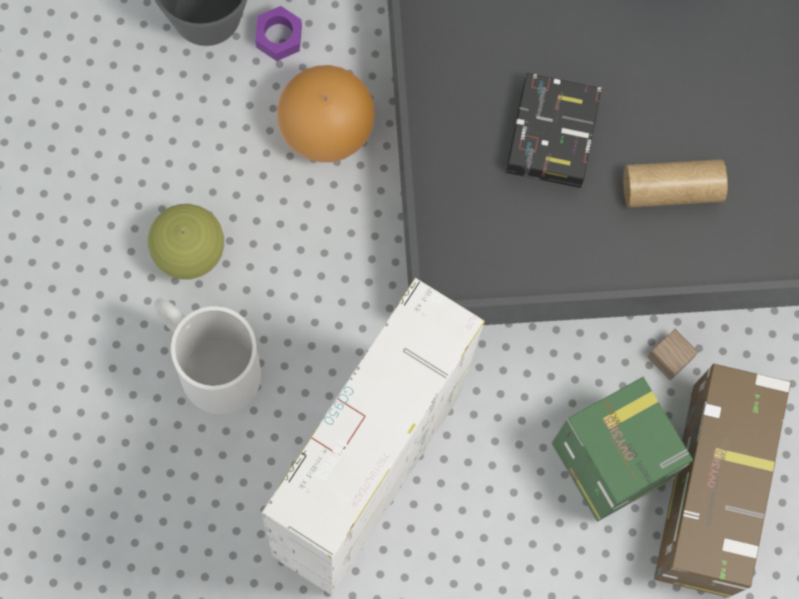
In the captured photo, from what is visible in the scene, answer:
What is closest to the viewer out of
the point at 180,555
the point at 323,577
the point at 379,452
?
the point at 379,452

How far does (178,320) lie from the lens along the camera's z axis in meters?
1.674

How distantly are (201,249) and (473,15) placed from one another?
1.072 feet

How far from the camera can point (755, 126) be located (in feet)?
5.989

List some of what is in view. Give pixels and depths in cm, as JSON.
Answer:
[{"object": "box", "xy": [372, 437], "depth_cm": 145.7}]

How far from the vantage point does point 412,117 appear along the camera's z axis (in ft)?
5.963

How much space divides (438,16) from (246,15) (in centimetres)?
16.8

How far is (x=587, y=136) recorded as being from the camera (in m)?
1.789

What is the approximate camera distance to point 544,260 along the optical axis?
179.2 cm

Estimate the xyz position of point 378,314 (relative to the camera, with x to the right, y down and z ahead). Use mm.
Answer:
(-18, 12, 1780)

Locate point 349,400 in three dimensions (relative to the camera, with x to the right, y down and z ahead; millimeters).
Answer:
(-35, 71, 1463)

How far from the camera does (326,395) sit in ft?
5.785

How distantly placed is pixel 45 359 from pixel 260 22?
34.5 cm

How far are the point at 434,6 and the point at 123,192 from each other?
31.7 cm

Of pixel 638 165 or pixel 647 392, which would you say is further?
pixel 638 165

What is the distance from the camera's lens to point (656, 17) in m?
1.845

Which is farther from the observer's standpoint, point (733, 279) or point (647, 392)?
point (733, 279)

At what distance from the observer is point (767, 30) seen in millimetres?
1846
